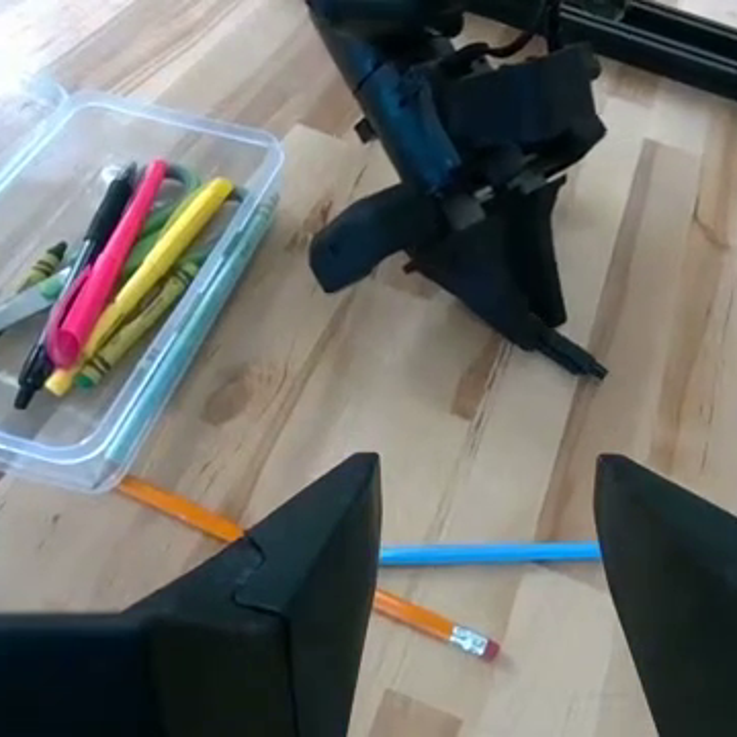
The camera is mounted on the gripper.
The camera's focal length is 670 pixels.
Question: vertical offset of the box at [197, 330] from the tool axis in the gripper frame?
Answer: Down: 3.6 cm

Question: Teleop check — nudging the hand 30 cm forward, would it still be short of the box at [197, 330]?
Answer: No

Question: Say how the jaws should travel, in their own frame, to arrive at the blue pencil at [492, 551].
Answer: Right: 1.3 cm, then down: 11.4 cm, then forward: 14.6 cm

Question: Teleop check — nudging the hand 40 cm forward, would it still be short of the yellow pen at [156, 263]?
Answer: No

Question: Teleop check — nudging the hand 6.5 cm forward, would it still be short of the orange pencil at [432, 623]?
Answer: Yes

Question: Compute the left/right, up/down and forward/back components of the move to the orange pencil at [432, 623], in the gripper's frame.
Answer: Left: 1.2 cm, then down: 13.0 cm, then forward: 12.0 cm

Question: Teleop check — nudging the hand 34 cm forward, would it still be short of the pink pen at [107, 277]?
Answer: No

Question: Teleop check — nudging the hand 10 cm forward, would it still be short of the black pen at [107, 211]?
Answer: Yes

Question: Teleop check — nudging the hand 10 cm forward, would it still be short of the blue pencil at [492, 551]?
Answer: Yes

